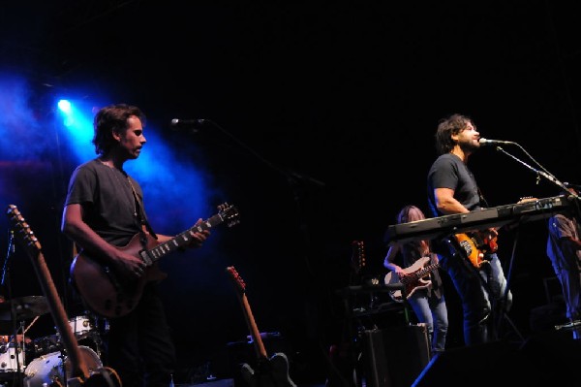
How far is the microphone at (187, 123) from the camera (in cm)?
463.3
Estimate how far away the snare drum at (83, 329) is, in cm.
738.7
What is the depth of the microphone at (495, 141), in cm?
451.2
